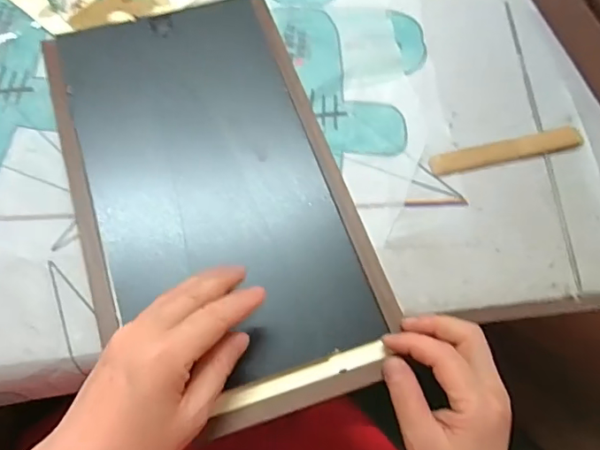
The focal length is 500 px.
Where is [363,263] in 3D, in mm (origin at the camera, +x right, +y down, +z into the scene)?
(45, 27, 364)

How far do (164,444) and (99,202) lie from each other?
0.619 ft

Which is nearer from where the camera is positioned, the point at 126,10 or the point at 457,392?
the point at 457,392

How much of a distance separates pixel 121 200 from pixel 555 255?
35.3 cm

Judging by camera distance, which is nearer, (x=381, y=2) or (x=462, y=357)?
(x=462, y=357)

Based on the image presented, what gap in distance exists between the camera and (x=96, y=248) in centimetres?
34.9

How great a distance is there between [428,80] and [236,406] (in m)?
0.357

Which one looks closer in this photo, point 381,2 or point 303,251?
point 303,251

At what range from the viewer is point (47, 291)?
0.375 metres

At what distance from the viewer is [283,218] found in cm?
37.5

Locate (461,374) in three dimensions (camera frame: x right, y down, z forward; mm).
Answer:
(98, 91, 312)

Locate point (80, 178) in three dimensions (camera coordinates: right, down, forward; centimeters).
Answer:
(-16.7, -3.6, 37.0)

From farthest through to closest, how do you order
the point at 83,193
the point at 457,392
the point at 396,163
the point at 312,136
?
the point at 396,163, the point at 312,136, the point at 83,193, the point at 457,392

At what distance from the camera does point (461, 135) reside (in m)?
0.473

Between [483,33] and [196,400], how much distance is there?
1.534 ft

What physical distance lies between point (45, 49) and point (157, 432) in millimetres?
336

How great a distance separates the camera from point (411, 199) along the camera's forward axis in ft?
1.441

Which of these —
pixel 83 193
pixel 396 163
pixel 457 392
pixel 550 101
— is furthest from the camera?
pixel 550 101

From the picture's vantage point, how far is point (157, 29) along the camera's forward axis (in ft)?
1.410

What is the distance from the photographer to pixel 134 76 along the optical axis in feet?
1.340

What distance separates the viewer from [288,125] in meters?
0.408

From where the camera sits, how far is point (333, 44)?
19.94 inches

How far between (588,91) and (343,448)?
415 millimetres
